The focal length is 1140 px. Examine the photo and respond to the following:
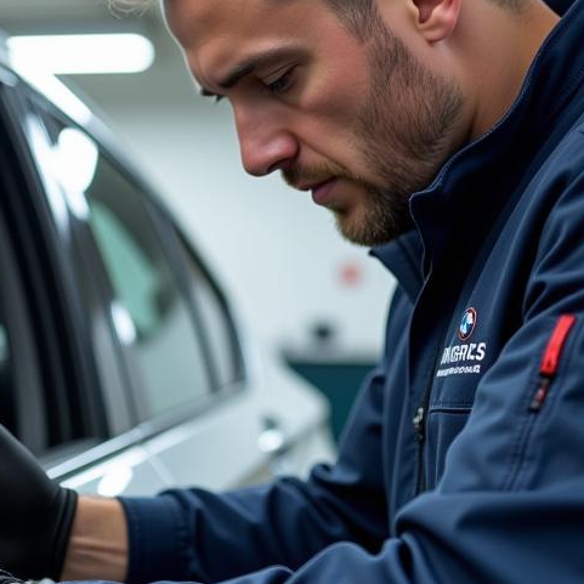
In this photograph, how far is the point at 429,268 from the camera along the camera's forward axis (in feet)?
4.04

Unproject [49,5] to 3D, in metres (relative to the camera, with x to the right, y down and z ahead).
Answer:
(-1.85, -2.18, 8.56)

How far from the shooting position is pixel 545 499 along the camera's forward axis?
30.6 inches

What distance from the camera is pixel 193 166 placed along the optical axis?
983 cm

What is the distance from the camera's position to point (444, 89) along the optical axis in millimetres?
1231

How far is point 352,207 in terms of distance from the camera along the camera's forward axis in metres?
1.29

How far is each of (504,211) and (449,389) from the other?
188 millimetres

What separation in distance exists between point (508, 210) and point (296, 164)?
248mm

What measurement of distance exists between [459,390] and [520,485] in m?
0.29

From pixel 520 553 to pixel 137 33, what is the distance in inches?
300

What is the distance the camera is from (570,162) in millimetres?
989

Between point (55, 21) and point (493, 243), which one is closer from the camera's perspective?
point (493, 243)

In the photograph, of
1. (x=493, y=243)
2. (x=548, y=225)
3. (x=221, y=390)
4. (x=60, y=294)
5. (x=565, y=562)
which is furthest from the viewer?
(x=221, y=390)

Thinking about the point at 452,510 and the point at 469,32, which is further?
the point at 469,32

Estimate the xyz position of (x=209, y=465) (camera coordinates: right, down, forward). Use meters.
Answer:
(-0.14, 0.29, 1.87)

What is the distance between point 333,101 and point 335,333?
827cm

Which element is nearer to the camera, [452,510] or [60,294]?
[452,510]

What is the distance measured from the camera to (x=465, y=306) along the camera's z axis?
1.15 meters

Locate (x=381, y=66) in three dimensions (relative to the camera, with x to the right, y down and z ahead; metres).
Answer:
(0.09, -0.23, 1.20)

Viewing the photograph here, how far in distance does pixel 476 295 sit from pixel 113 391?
29.9 inches

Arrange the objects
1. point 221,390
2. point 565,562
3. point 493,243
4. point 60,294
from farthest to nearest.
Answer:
point 221,390 > point 60,294 > point 493,243 > point 565,562

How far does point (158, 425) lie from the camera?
73.0 inches

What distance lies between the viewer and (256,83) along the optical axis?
4.07 feet
